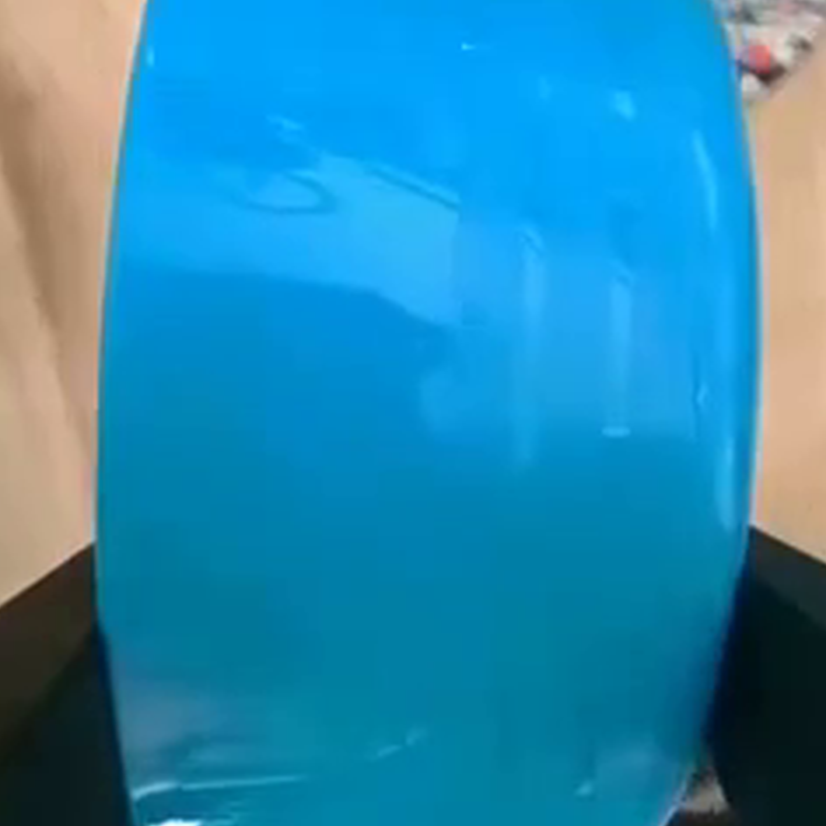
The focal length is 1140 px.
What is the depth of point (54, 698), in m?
0.070
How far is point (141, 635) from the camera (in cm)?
7.7
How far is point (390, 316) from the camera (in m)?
0.076
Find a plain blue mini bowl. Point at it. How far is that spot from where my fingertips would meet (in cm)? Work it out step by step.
Where the fingertips would meet: pixel (436, 577), depth ≈ 11.0 cm
Plain blue mini bowl: pixel (428, 421), depth ≈ 7.7 cm
Forward = object depth − fingertip depth = 7.7 − 11.0 = -3.3 cm
Right of the fingertips ≈ -0.4 cm
Down from the fingertips ≈ -1.6 cm
Total distance = √(forward² + right² + down²) = √((-3.3)² + (-0.4)² + (-1.6)²) = 3.7 cm
